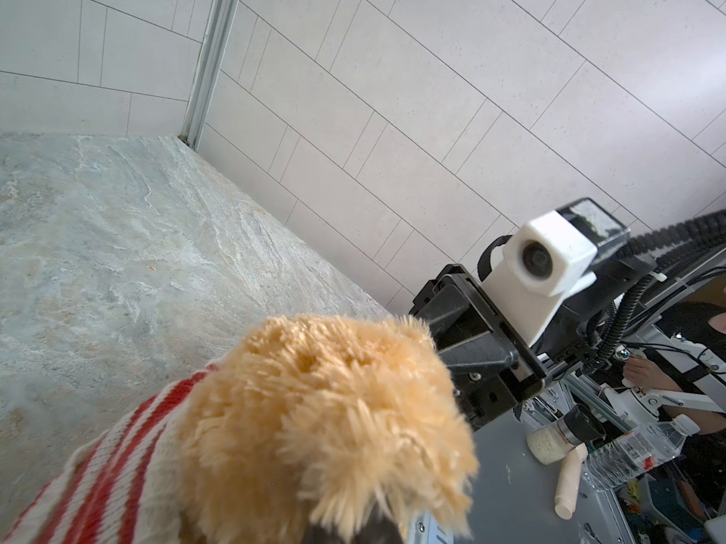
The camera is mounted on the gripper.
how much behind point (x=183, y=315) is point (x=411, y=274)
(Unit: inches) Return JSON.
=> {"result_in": 13.8}
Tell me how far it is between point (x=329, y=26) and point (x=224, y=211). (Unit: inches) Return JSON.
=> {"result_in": 16.2}
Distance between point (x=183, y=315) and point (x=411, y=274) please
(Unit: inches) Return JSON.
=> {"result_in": 20.0}
